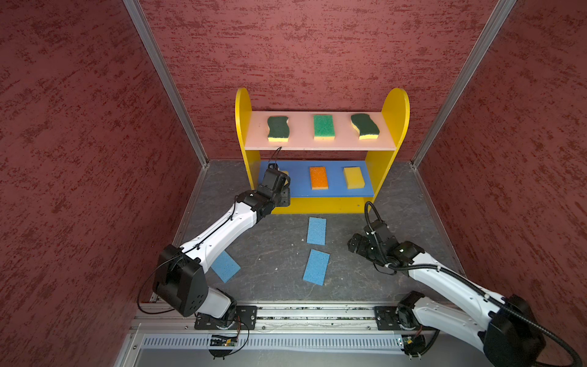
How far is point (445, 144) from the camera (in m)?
1.03
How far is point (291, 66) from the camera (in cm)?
86.3
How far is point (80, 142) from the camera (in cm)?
56.8
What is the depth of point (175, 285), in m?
0.45
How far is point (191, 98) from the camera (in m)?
0.99
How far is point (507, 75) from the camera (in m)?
0.72
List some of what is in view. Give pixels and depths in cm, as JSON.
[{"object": "yellow sponge", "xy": [355, 179], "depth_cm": 94.1}, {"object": "orange sponge", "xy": [319, 176], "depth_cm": 95.9}, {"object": "bright green rectangular sponge", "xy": [324, 129], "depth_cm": 73.2}, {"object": "pink upper shelf board", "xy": [301, 124], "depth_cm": 77.7}, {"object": "yellow wooden shelf unit", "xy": [242, 102], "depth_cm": 65.2}, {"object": "aluminium mounting rail", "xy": [146, 318], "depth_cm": 77.8}]
